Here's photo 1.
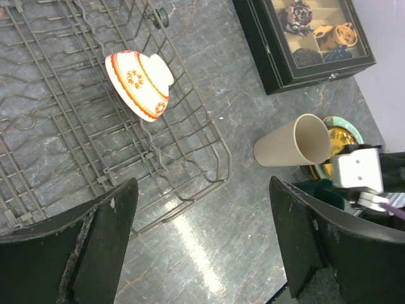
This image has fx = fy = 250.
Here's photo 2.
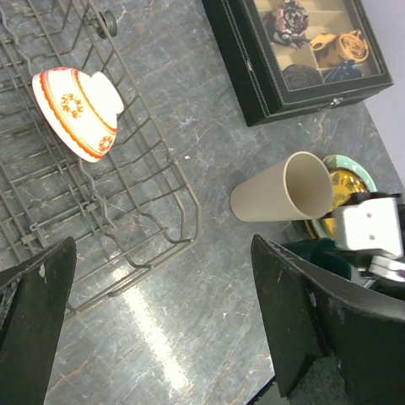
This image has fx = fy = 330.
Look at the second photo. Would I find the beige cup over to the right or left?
right
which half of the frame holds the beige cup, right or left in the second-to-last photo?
right
